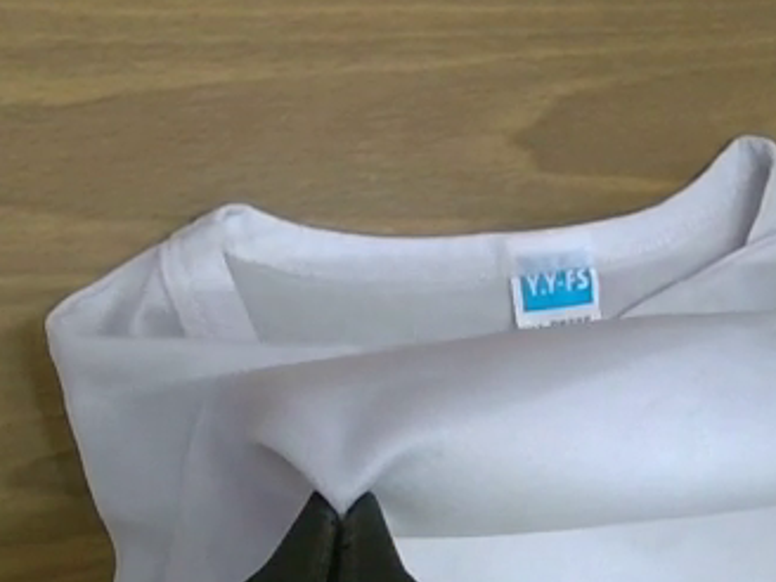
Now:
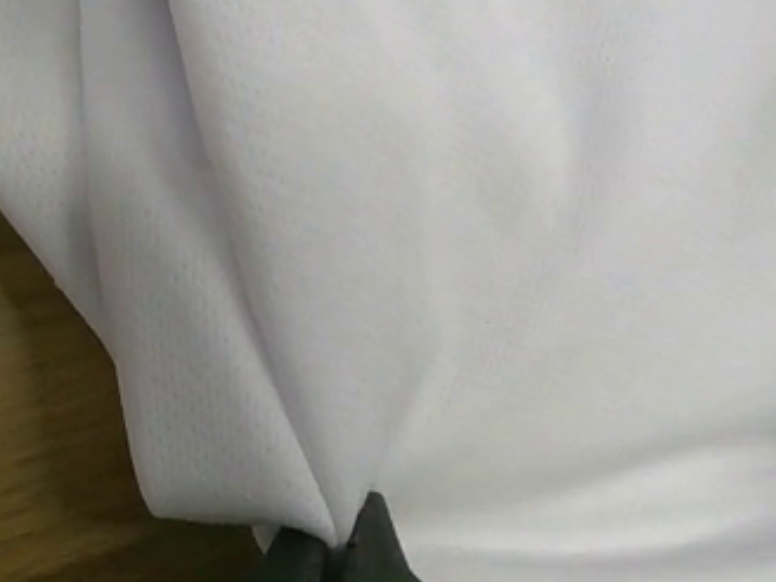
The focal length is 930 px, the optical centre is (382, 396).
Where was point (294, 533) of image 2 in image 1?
on the gripper
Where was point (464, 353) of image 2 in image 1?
out of view
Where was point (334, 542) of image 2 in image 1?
on the gripper
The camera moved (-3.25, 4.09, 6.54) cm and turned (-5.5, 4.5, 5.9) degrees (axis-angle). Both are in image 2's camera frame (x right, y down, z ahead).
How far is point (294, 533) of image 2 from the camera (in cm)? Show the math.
Match in image 1: it moves with the camera, so can't triangulate
Estimated depth ≈ 12.3 cm
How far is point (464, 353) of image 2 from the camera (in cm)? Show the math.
Match in image 1: out of view, so can't triangulate
Estimated depth ≈ 15.3 cm
